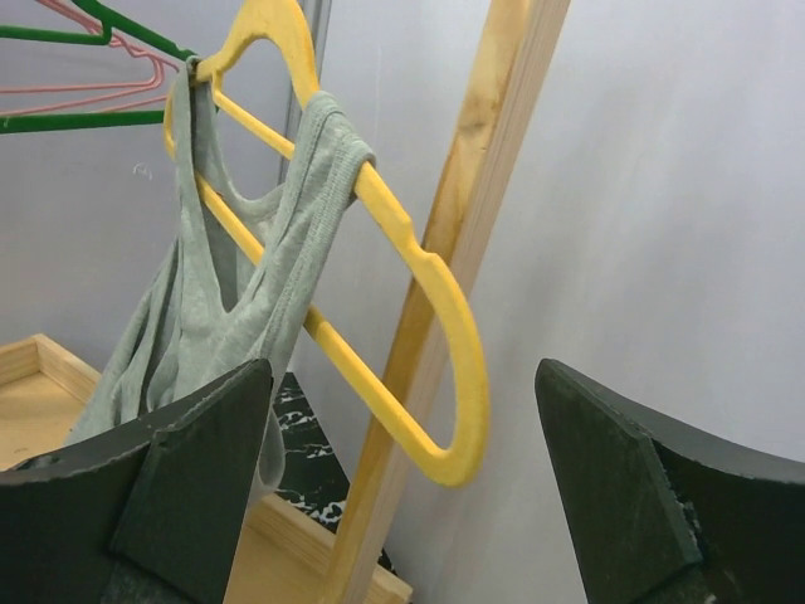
the grey cloth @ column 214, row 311 approach-axis distance ahead of gripper	12.0 cm.
the grey cloth left-right relation to gripper	Left.
